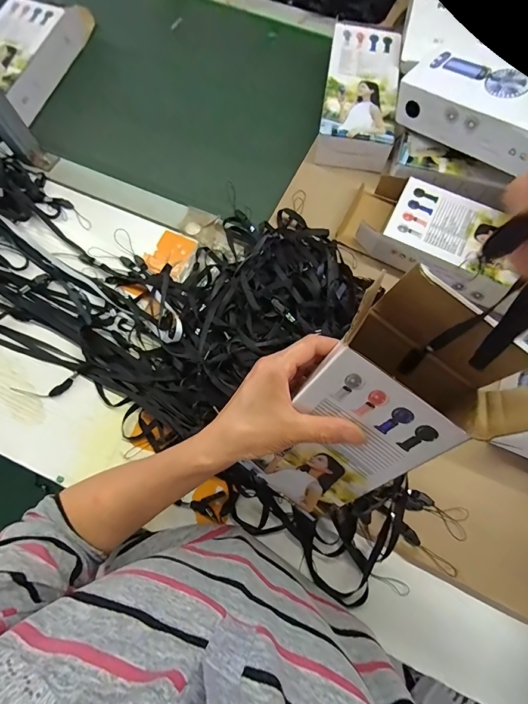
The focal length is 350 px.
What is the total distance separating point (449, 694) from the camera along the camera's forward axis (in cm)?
87.8

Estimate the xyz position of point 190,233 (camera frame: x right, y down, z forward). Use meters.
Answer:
(-0.101, -0.164, 0.490)

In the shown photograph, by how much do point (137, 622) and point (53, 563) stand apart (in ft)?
0.35

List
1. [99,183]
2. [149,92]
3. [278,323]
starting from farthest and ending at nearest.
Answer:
[149,92] > [99,183] > [278,323]

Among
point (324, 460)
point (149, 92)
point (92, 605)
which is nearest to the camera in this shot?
point (92, 605)

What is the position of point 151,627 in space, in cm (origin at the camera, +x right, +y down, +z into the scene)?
(-6.7, 16.5, 21.2)

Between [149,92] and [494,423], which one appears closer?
[494,423]

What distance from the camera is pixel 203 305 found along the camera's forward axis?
453mm

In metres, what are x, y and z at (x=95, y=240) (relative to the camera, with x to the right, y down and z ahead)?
(-0.231, -0.152, 0.484)

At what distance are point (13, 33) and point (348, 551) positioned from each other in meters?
0.84

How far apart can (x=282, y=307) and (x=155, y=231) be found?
0.735 ft

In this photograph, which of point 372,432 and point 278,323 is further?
point 278,323

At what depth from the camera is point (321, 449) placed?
0.961 feet

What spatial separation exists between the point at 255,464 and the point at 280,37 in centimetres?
71.5

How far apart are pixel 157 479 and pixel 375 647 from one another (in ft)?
0.74

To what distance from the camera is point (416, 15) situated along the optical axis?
18.37 inches

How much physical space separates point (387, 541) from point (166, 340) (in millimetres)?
335

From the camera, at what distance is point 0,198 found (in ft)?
1.60

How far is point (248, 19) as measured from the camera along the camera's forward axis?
0.60m

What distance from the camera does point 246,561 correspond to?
309mm

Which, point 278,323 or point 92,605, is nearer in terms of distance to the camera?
point 92,605

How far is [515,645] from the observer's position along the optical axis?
37.1cm

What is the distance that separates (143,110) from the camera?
625 millimetres
